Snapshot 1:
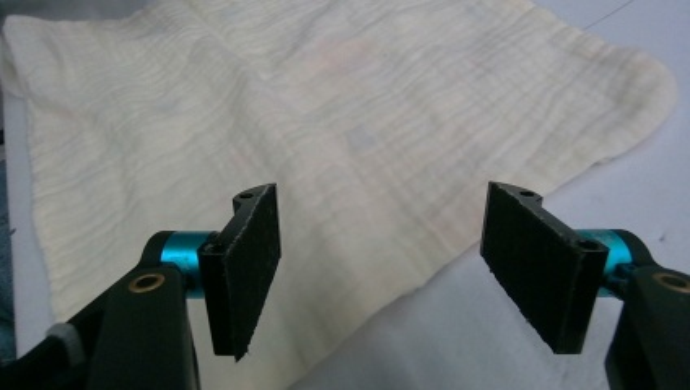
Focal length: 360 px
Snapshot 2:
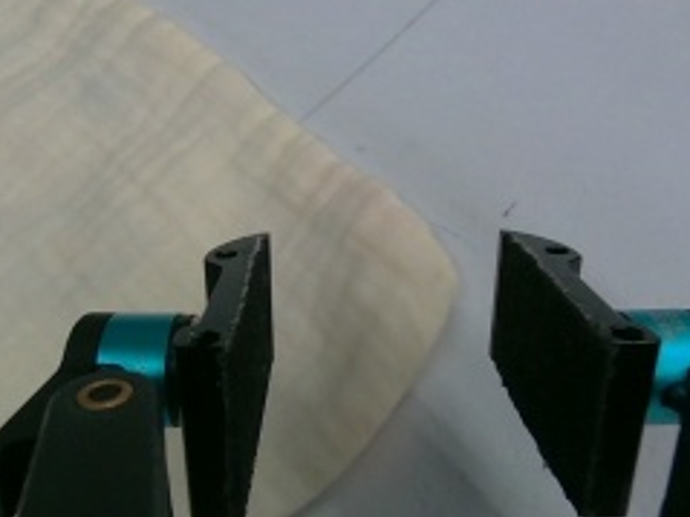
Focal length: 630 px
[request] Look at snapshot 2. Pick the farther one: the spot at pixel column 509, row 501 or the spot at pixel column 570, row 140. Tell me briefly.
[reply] the spot at pixel column 570, row 140
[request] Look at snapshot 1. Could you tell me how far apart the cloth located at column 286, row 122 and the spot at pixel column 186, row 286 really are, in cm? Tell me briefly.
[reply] 13.0 cm
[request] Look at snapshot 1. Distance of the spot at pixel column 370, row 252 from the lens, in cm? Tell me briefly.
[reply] Around 13.8 cm.
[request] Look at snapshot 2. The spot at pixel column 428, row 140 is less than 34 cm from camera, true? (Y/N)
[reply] Y
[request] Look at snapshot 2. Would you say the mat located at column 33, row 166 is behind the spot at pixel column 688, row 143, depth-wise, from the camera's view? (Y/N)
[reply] Y
